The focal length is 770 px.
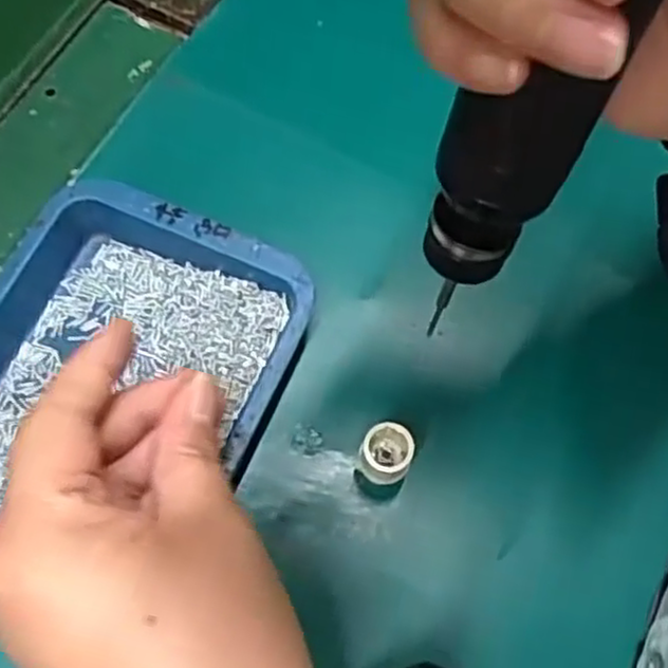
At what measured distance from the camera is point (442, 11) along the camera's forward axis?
154 mm

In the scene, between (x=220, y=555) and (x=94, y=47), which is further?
(x=94, y=47)

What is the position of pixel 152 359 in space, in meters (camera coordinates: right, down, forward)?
(-0.075, 0.011, 0.327)

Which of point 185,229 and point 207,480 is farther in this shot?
point 185,229

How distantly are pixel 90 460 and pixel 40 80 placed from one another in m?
0.25

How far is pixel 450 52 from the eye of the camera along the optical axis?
0.16 metres

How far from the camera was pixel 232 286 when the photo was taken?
0.33 meters

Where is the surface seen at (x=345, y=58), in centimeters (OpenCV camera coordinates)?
(0.6, -13.5, 38.4)

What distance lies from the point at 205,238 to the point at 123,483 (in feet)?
0.40

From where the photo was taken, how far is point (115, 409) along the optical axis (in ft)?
0.80

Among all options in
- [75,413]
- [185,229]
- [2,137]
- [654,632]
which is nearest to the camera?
[75,413]

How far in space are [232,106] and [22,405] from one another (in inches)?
6.59

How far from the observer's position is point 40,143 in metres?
0.37

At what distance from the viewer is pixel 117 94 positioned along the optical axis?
1.250 feet

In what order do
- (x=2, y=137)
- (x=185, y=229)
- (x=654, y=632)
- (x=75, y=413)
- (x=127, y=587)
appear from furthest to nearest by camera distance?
(x=2, y=137), (x=185, y=229), (x=654, y=632), (x=75, y=413), (x=127, y=587)

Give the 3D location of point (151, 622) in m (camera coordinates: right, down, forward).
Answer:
(-0.042, 0.067, 0.181)

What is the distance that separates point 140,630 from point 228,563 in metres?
0.03

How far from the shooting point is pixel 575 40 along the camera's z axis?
0.449 ft

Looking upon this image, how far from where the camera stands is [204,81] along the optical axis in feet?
1.25

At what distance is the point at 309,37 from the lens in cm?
39.0

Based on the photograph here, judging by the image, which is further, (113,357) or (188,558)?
(113,357)

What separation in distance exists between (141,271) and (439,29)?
0.705 feet

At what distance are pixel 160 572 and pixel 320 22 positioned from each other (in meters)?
0.30
